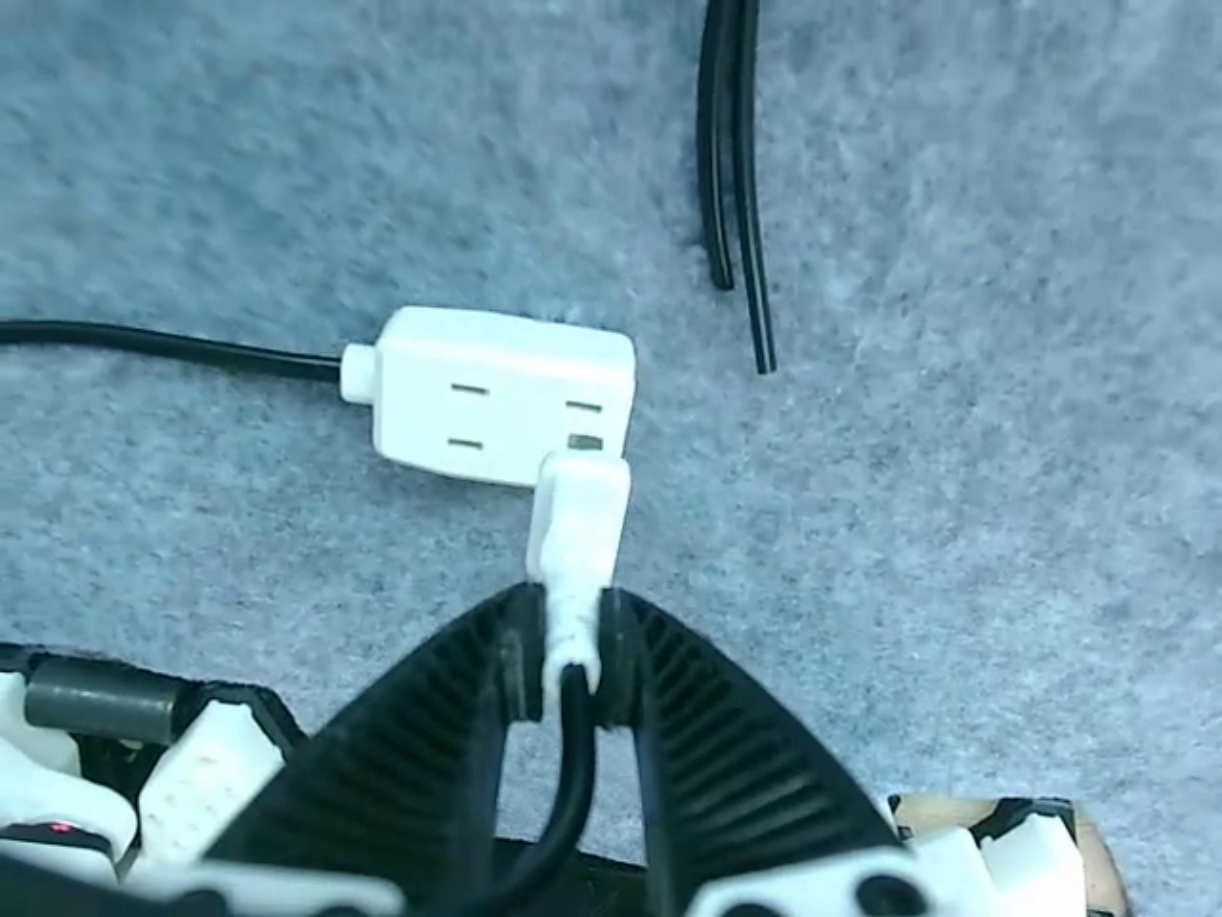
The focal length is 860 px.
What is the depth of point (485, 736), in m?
0.10
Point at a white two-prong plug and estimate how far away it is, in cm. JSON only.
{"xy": [577, 526], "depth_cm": 13.9}
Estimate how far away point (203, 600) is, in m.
0.21
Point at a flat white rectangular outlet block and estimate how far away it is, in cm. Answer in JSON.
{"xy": [487, 392], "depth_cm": 16.6}
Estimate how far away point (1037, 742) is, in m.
0.24
